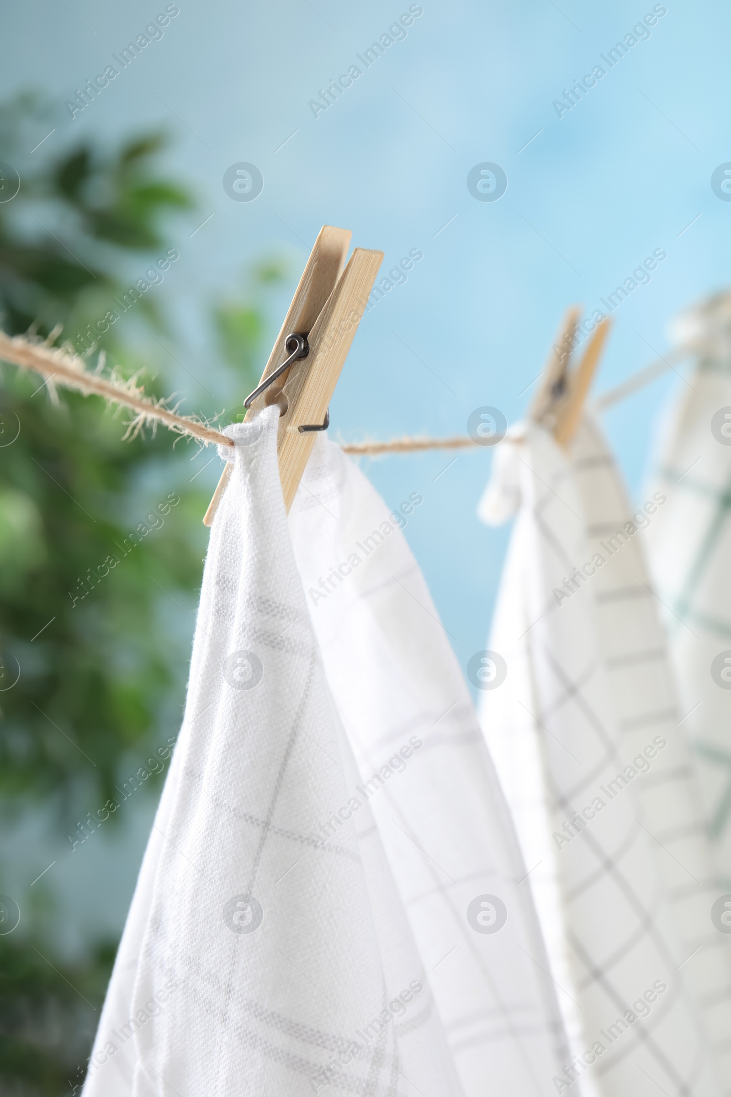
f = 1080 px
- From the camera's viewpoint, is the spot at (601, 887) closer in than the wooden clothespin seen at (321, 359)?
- Nope.
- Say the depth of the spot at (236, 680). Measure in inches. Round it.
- Roughly 9 inches.
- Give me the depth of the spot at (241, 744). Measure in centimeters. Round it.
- Roughly 24 centimeters.
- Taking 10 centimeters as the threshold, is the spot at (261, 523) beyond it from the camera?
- Yep.
